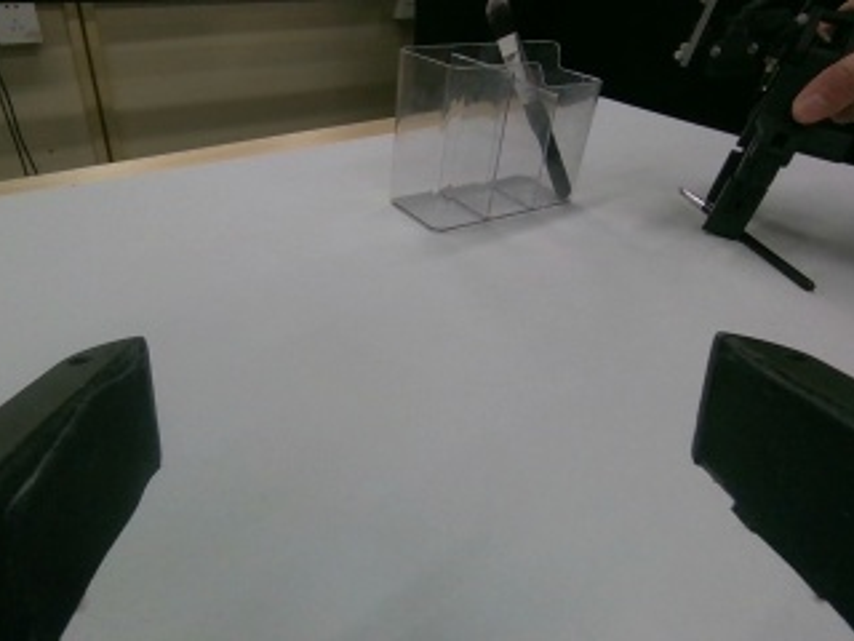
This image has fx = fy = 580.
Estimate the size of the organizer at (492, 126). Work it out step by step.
Physical span ≈ 12.9 cm
Edge pixels: (396, 134), (585, 134)
Span in pixels = 585 − 396 = 189 px
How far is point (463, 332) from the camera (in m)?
0.282
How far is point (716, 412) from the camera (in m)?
0.088
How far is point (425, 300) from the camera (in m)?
0.305
